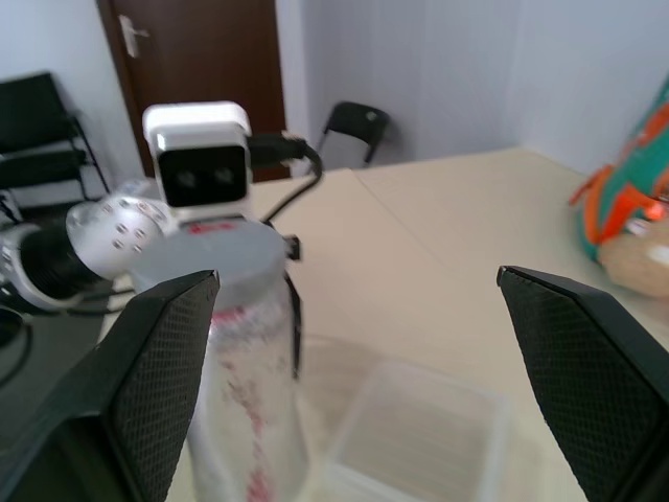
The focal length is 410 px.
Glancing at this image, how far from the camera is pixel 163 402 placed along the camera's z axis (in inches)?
2.69

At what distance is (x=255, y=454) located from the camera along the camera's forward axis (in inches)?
6.90

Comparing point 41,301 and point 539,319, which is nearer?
point 539,319

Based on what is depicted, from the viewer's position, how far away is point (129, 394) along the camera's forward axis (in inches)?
2.26

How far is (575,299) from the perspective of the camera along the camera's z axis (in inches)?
2.90

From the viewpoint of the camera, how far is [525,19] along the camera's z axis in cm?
82.4

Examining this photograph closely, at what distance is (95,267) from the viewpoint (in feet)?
0.950

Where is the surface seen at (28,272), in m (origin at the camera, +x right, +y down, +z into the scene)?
(-0.207, 0.017, 0.282)

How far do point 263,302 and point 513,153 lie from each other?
0.847m

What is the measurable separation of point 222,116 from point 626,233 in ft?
1.483

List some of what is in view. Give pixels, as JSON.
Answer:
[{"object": "clear box", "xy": [418, 429]}]

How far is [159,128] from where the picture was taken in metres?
0.193

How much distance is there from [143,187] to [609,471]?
11.95 inches

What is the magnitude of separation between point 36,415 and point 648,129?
66.2cm

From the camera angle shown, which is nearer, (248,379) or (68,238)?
(248,379)

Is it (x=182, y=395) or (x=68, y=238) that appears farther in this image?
(x=68, y=238)

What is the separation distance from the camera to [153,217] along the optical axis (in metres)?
0.289

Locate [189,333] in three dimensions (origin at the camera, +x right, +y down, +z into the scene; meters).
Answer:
(-0.028, 0.017, 0.082)
